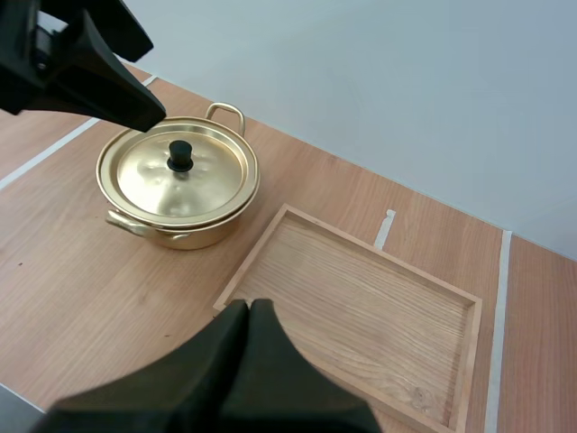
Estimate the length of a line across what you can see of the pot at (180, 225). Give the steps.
Actual size ≈ 16.0 cm
Edges: (112, 204), (257, 161)
Size in the image = √((257 − 112)² + (204 − 161)²) = 151 px
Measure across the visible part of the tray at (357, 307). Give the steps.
Actual size ≈ 25.7 cm
Edges: (242, 264), (471, 379)
Size in the image = √((471 − 242)² + (379 − 264)²) = 256 px
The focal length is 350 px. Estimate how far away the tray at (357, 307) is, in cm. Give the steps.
Distance from the camera = focal length × actual size / size in the image = 350 × 25.7 / 256 = 35.1 cm
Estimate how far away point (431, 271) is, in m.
0.44
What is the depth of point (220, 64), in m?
0.52
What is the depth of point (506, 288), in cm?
43.8
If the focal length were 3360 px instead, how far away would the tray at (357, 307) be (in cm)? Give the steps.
Distance from the camera = focal length × actual size / size in the image = 3360 × 25.7 / 256 = 337.3 cm
